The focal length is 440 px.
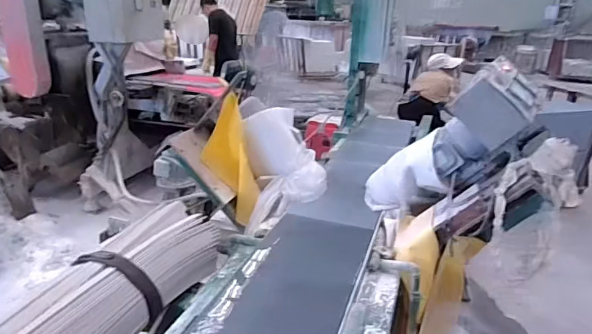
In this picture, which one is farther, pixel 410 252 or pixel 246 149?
pixel 246 149

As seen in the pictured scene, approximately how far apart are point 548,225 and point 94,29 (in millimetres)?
2248

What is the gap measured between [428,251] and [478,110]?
1.369 feet

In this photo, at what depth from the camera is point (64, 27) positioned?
248.6 cm

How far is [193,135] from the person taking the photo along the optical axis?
5.095 ft

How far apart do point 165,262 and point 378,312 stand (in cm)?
58.8

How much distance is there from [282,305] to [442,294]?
1.787 ft

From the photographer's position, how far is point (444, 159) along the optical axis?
4.360 feet

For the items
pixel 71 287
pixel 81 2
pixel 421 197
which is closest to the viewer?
pixel 71 287

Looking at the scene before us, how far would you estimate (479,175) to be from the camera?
4.512 ft

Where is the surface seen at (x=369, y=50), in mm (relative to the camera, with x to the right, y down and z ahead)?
(403, -638, 2377)

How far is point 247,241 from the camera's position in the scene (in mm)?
1383

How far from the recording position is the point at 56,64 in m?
2.494

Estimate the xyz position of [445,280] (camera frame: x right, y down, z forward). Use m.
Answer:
(0.445, 0.339, 1.299)

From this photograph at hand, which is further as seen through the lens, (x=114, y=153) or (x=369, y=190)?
(x=114, y=153)

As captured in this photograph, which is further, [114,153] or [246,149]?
[114,153]

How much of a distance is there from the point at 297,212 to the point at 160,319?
0.525 meters

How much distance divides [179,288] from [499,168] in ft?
3.363

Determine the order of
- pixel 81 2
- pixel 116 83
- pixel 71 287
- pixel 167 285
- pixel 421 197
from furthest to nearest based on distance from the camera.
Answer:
pixel 116 83, pixel 81 2, pixel 421 197, pixel 167 285, pixel 71 287

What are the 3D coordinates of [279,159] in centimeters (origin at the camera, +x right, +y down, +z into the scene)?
(-5.8, -2.5, 155.8)

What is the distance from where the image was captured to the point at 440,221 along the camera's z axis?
4.088 feet

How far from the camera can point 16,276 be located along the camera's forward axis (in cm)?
216.5

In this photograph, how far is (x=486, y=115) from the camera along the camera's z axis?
1168 millimetres
